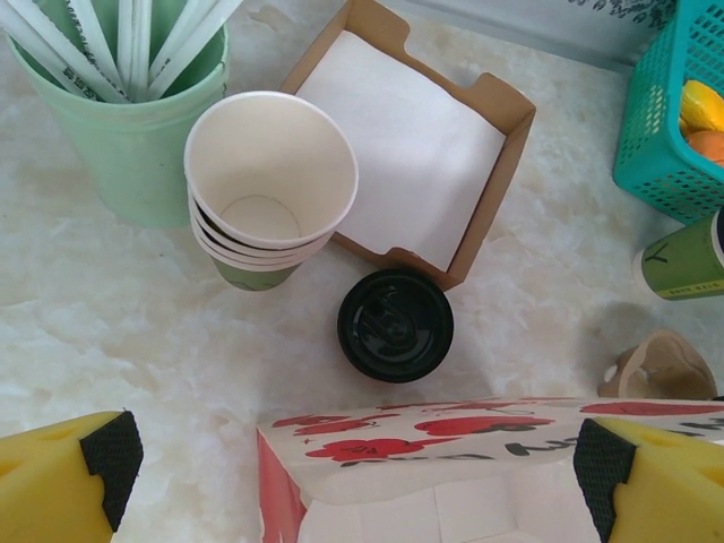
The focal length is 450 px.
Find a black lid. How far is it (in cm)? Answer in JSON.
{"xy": [396, 322], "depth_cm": 36.5}
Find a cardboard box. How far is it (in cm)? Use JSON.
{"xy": [491, 96], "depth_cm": 44.2}
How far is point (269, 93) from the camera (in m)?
0.237
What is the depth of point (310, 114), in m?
0.244
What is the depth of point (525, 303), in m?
0.432
